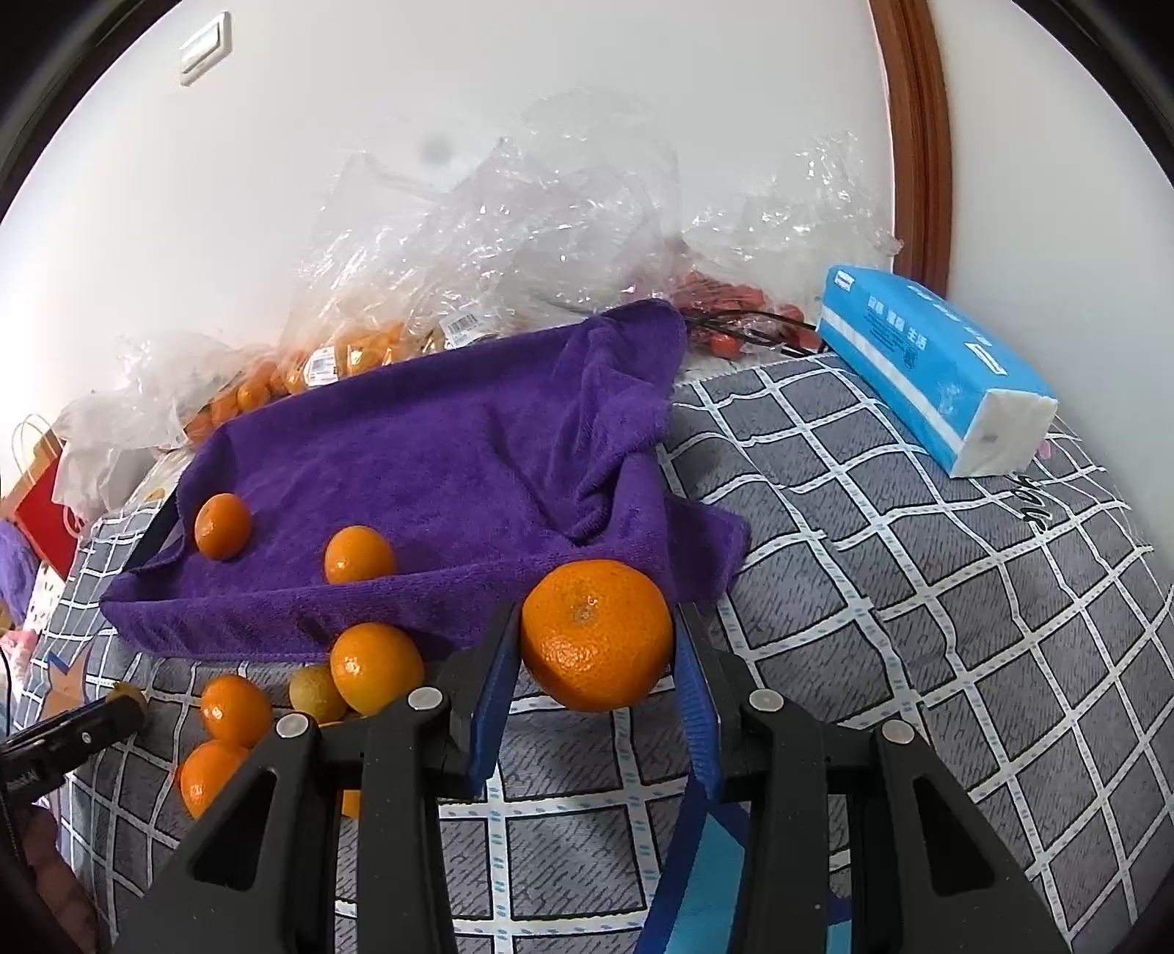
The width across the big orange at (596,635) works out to 1.5in.
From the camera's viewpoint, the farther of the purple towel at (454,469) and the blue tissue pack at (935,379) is the purple towel.
